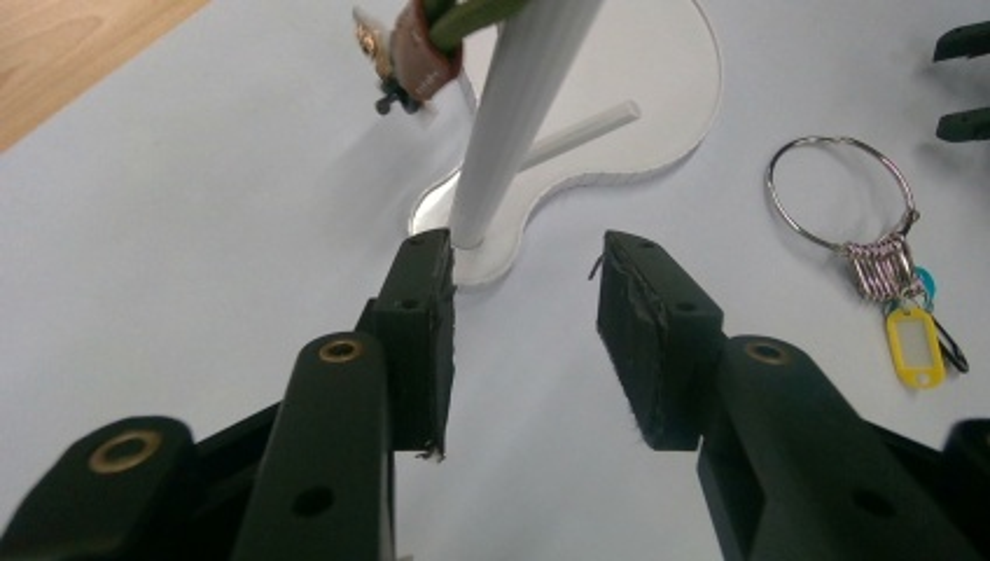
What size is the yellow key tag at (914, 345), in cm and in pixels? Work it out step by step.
Real size ~ 4.6 cm
Endpoints: (907, 309), (923, 387)
Apparent size = sqrt((923 - 907)**2 + (387 - 309)**2) = 80 px
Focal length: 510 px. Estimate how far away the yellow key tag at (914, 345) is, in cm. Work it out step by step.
Depth = focal length * real size / apparent size = 510 * 4.6 / 80 = 29.3 cm
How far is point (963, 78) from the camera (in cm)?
37.5
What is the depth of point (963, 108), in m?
0.37
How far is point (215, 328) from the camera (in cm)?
23.7
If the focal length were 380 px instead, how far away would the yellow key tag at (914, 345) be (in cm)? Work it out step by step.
Depth = focal length * real size / apparent size = 380 * 4.6 / 80 = 21.8 cm
